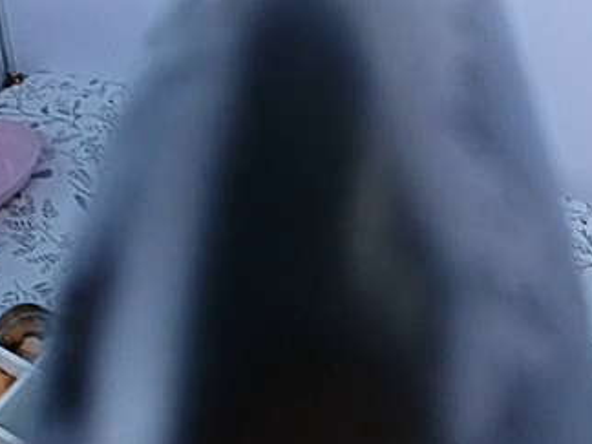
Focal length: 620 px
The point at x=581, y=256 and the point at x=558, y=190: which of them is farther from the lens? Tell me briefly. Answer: The point at x=558, y=190 is the more distant one.
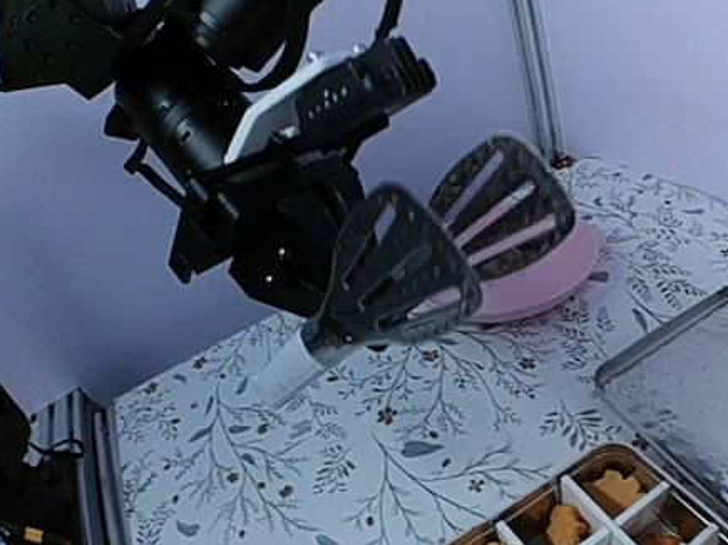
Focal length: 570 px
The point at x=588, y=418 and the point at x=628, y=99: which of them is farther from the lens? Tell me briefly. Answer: The point at x=628, y=99 is the more distant one.
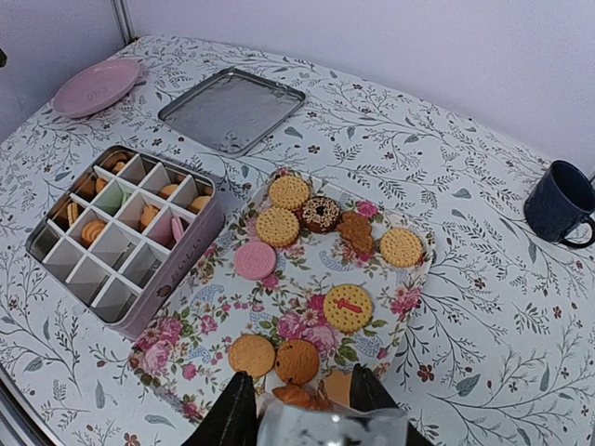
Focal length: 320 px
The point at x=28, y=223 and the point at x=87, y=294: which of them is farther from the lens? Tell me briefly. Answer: The point at x=28, y=223 is the more distant one.
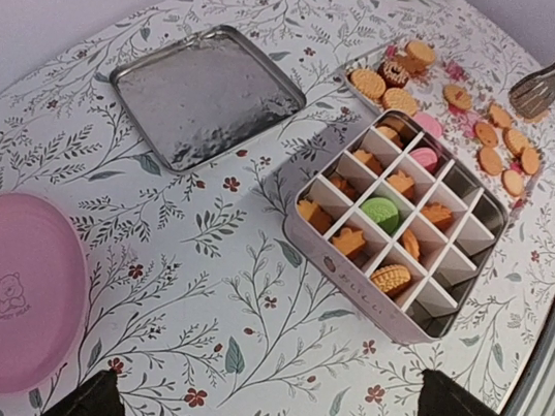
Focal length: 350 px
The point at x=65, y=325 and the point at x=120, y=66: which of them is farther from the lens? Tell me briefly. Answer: The point at x=120, y=66 is the more distant one.
